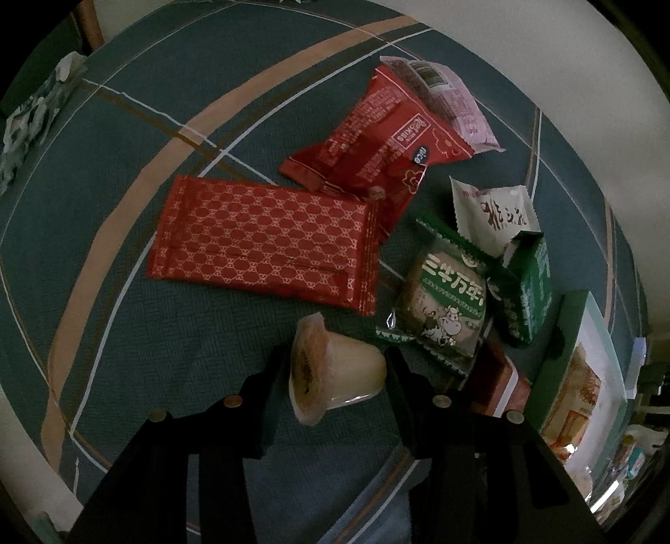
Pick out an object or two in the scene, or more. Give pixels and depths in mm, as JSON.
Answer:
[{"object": "red crinkly bag", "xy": [377, 138], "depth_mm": 101}, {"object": "jelly cup", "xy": [335, 370], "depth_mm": 94}]

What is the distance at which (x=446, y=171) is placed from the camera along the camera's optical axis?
15.2 cm

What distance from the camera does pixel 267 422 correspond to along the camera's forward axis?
7.5cm

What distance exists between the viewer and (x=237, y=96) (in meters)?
0.136

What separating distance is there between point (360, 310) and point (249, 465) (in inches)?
4.06

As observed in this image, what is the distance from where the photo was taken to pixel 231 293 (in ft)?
0.396

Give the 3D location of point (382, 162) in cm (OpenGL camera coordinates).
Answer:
(2.3, 5.9, -11.0)

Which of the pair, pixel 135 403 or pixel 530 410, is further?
pixel 530 410

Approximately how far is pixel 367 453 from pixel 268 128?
0.663ft

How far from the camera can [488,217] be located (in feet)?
0.438

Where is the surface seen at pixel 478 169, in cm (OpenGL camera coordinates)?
(11.1, 9.0, -16.0)

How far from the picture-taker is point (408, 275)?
0.419 ft

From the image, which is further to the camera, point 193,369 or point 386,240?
point 386,240

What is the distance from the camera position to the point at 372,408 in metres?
0.125

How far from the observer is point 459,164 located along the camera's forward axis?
0.156 meters

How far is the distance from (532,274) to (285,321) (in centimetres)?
12.8

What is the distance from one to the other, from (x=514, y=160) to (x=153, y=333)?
0.303 meters

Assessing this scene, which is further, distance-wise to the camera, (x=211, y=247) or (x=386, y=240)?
(x=386, y=240)
